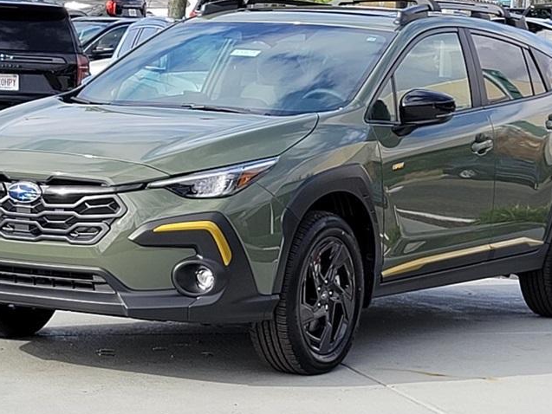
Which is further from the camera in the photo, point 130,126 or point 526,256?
point 526,256

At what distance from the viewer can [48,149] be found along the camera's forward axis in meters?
7.01

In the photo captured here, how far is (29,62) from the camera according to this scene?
1502cm

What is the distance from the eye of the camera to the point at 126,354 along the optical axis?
767cm

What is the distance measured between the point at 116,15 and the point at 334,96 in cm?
3399

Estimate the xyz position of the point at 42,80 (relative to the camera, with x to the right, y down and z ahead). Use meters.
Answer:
(-2.23, -1.21, 15.13)

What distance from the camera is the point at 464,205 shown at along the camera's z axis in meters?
8.35

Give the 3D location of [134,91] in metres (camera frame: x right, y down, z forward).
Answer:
(-0.74, -0.60, 8.28)

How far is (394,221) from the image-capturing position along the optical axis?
307 inches

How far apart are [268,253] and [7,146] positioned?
4.22 feet

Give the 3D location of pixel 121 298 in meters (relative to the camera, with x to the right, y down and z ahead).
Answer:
(-0.65, 0.39, 6.71)

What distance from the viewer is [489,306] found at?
32.3 feet

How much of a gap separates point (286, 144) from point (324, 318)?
83cm

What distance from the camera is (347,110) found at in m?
7.62

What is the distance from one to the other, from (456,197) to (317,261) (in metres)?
1.35

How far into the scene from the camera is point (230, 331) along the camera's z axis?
8357 mm

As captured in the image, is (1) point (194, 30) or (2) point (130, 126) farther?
(1) point (194, 30)

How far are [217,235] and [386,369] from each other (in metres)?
1.37

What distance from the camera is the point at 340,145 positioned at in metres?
7.41

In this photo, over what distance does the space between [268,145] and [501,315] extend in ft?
9.66

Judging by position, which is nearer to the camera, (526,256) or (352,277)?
(352,277)
